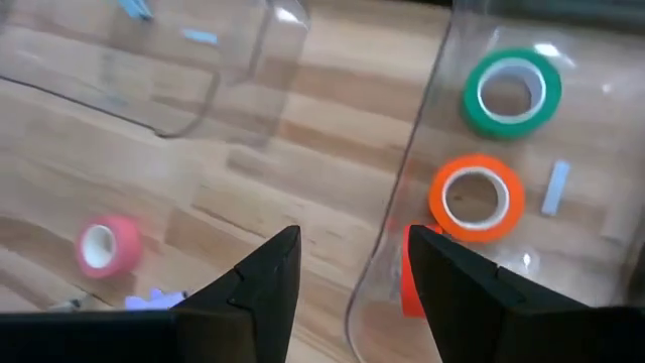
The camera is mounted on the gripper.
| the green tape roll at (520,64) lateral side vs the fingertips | Right. |
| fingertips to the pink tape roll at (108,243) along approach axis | 0.21 m. |
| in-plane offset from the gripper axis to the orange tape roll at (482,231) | Right 0.10 m / down 0.06 m. |
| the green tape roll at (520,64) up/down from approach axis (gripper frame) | Up 0.05 m. |
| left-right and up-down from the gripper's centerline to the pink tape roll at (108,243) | Left 0.25 m / down 0.13 m. |
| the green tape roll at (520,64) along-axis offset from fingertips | 0.14 m. |
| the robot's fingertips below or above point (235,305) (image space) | Above. |
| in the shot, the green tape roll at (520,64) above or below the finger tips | Above. |
